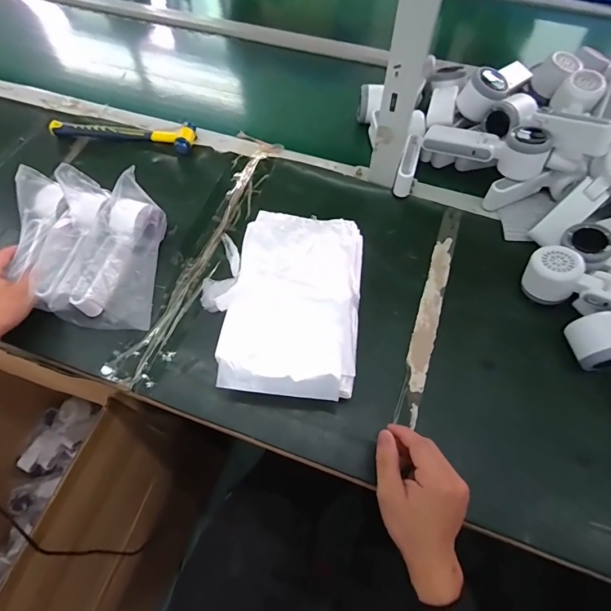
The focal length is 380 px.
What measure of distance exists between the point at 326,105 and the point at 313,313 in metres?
1.46

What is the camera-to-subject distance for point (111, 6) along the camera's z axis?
89.3 centimetres

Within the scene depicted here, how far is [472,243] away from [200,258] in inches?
15.25

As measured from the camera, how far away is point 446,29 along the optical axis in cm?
99.0

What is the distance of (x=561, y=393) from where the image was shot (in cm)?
47.8

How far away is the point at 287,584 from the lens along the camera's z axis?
50.6 cm

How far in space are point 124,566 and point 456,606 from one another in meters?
0.56

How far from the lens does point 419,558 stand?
33.9 centimetres

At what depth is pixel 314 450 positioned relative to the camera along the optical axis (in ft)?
1.38

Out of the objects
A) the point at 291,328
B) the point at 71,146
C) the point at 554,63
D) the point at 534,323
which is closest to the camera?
the point at 291,328

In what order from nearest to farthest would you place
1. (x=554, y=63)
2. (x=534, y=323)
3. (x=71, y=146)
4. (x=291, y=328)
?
(x=291, y=328) < (x=534, y=323) < (x=554, y=63) < (x=71, y=146)

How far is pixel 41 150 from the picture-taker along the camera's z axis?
645mm

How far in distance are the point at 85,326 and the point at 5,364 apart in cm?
23.9

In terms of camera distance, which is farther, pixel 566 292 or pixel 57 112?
pixel 57 112

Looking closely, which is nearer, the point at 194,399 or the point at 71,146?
the point at 194,399

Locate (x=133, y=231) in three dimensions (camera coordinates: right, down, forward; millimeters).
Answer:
(-222, -95, 493)

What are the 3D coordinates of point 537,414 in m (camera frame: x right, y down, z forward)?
(0.303, 0.143, 0.499)

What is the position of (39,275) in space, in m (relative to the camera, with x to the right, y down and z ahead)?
(-0.320, -0.036, 0.459)

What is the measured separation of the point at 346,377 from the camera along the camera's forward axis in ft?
1.37

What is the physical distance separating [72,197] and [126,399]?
287 millimetres

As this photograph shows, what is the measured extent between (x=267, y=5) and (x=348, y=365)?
68.78 inches

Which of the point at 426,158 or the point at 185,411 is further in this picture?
the point at 426,158

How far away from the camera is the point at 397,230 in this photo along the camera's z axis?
0.55 metres
